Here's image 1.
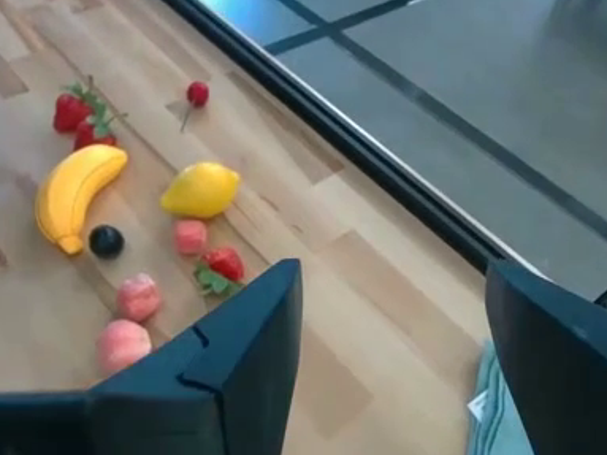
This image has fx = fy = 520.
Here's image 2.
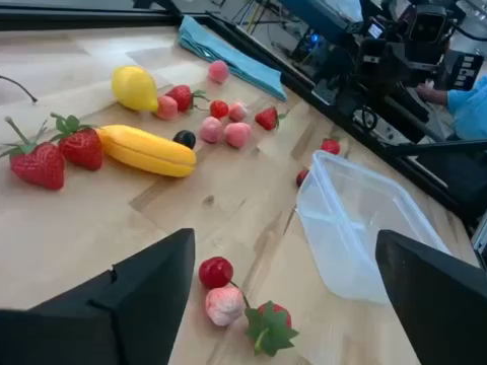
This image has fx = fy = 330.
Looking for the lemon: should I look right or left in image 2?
left

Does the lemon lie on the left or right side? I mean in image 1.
left

